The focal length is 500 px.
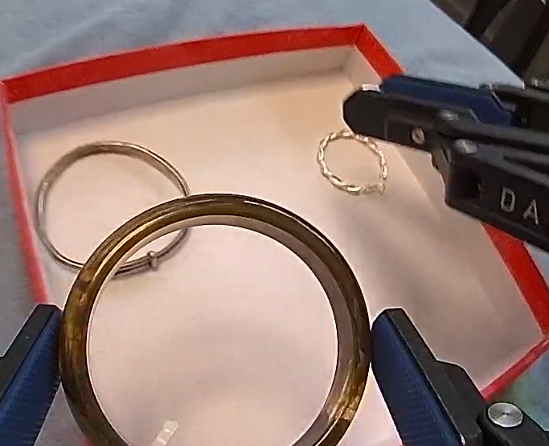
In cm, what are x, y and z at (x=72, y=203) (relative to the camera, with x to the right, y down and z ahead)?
(-9.0, -0.8, 20.8)

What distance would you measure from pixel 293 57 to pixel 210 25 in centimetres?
6.2

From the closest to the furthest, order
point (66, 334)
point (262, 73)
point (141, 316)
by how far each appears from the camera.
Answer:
1. point (66, 334)
2. point (141, 316)
3. point (262, 73)

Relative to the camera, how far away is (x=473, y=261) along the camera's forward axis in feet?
0.813

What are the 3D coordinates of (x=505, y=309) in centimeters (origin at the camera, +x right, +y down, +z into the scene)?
(12.0, 4.6, 23.3)

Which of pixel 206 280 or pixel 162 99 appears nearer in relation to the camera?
pixel 206 280

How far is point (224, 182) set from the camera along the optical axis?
237mm

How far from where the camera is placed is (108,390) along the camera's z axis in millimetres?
176

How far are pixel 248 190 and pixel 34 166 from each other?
0.104 meters

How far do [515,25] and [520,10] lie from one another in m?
0.048

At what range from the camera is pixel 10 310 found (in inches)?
6.90

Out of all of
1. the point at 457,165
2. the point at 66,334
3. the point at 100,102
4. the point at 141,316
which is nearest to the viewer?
the point at 66,334

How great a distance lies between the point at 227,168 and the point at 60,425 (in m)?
0.142

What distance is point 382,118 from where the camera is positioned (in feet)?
0.573

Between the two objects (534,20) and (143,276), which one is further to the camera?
(534,20)

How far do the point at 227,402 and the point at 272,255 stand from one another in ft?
0.231

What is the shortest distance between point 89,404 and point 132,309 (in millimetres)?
99

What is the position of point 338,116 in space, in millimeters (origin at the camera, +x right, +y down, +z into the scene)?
(38, -60, 279)

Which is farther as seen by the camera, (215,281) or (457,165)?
(215,281)

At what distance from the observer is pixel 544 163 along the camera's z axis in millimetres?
119

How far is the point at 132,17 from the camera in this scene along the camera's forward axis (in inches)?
10.74

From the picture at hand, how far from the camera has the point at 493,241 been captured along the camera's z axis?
0.764ft

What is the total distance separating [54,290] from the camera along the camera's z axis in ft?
0.603
